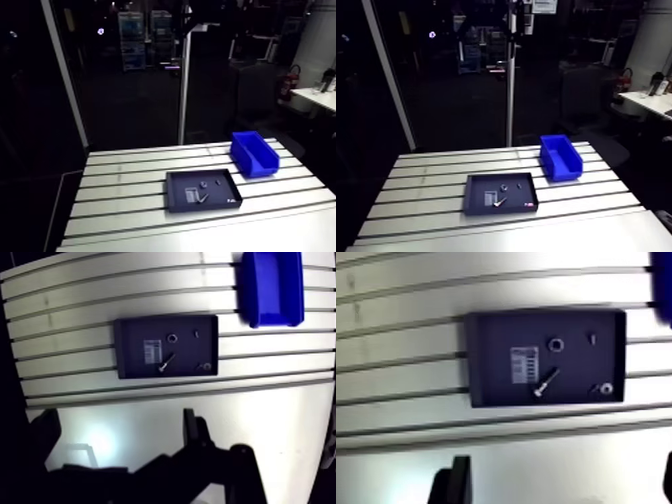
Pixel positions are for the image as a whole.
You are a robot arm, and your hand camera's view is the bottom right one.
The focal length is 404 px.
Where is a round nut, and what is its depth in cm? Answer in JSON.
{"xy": [557, 343], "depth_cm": 52.9}
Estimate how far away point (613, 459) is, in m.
0.585
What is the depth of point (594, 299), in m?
0.514
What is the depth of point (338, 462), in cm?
59.1
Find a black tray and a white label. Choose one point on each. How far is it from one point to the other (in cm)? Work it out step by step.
Black tray: pixel (486, 389), depth ≈ 55.4 cm
White label: pixel (524, 363), depth ≈ 54.1 cm
Difference in the image plane ≈ 6.2 cm
Depth difference = 55.4 - 54.1 = 1.3 cm
Total distance = √(difference in the image plane² + depth difference²) = √(6.2² + 1.3²) = 6.3 cm
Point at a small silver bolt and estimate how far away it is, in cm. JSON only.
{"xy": [547, 384], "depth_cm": 54.3}
